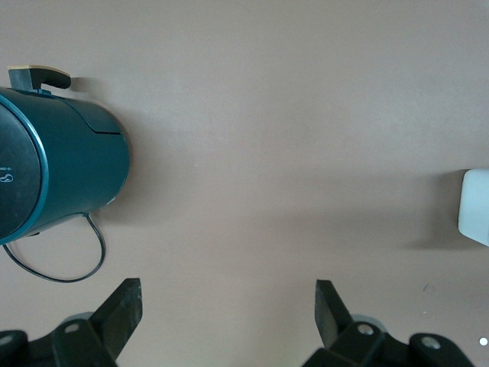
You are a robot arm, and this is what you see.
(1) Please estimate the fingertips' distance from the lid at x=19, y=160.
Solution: Looks like 0.353 m.
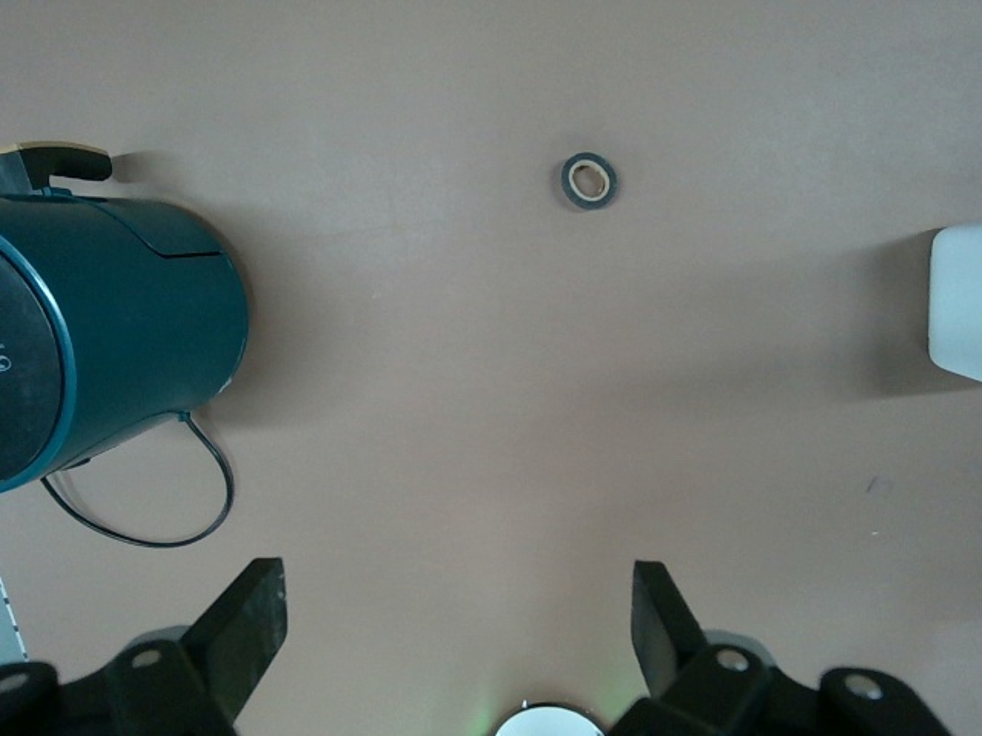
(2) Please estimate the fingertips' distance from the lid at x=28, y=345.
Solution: Looks like 0.385 m.
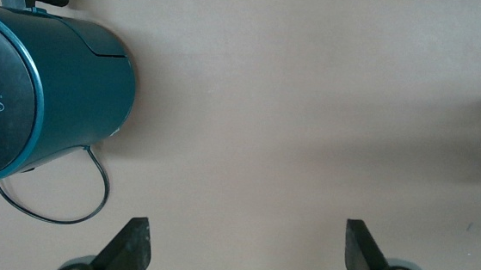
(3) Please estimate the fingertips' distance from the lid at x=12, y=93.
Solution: Looks like 0.354 m.
